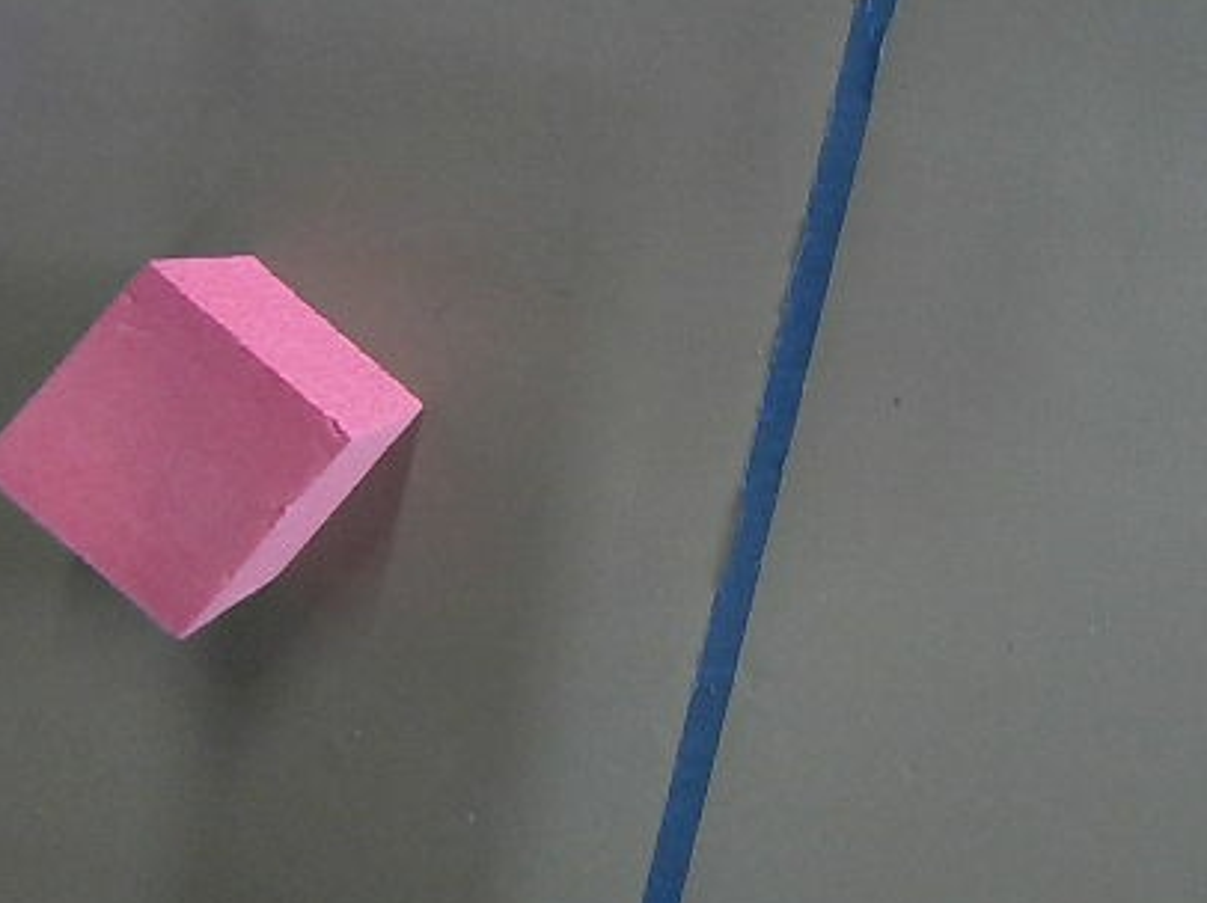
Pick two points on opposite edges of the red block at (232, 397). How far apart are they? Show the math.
Physical span ≈ 7.9 cm
Endpoints: (89, 563), (311, 307)
Span in the image = sqrt((311 - 89)^2 + (563 - 307)^2) = 339 px
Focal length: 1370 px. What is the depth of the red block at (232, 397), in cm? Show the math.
Depth = focal length * physical span / span in the image = 1370 * 7.9 / 339 = 31.9 cm
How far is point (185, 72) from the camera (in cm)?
35.7
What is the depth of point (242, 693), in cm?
36.7
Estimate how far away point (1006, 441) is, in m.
0.360
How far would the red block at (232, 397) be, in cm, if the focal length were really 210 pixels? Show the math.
Depth = focal length * physical span / span in the image = 210 * 7.9 / 339 = 4.9 cm
